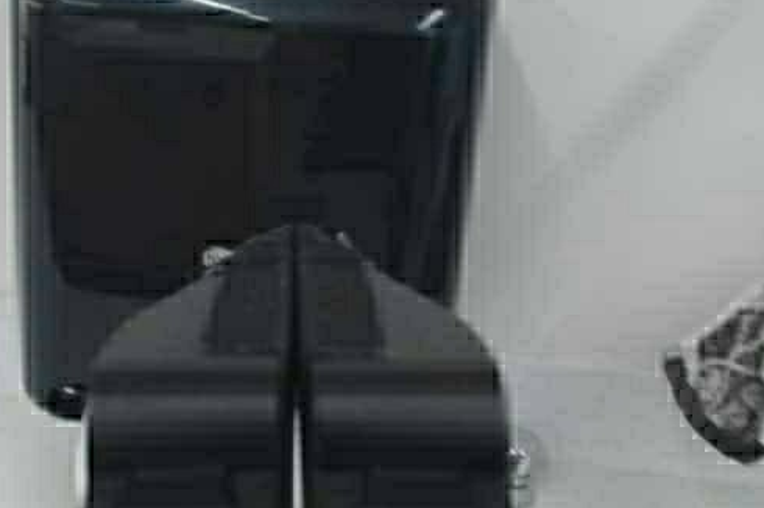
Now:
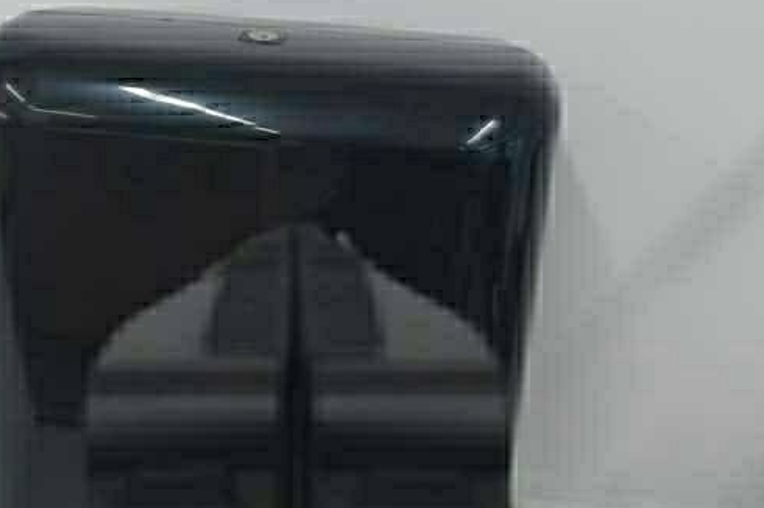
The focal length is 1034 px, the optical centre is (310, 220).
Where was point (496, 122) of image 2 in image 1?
[445, 11]
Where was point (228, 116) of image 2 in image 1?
[219, 4]
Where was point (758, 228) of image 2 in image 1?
[673, 115]
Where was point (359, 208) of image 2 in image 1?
[328, 82]
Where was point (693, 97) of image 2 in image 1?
[618, 1]
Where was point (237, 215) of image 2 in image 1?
[229, 88]
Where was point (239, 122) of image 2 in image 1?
[228, 10]
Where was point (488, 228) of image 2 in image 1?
[434, 100]
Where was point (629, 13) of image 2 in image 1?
out of view
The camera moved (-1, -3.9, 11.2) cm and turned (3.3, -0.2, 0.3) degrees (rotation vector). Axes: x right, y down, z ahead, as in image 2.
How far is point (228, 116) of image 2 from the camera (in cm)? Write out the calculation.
Same point in image 1: (219, 4)
Lens distortion: small
With the camera's turn undone = (219, 4) rotated by (-3.3, 0.2, -0.3) degrees = (223, 66)
Shift in y = 66 - 116 = -50 px
Pixels from centre = 66 - 220 = -154 px
Depth = (focal length * move down - pixels from centre * move ahead) / shift = (1034 * (-3.9) - (-154) * 11.2) / (-50) = (-4032.6 - (-1724.8)) / (-50) = -2307.8 / (-50) = 46.2 cm
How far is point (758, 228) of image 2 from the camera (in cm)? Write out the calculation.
Same point in image 1: (673, 115)
Lens distortion: small
With the camera's turn undone = (673, 115) rotated by (-3.3, 0.2, -0.3) degrees = (675, 173)
Shift in x = 675 - 758 = -83 px
Pixels from centre = 675 - 310 = 365 px
Depth = (focal length * move right - pixels from centre * move ahead) / shift = (1034 * (-1) - 365 * 11.2) / (-83) = (-1034 - 4088) / (-83) = -5122 / (-83) = 61.7 cm
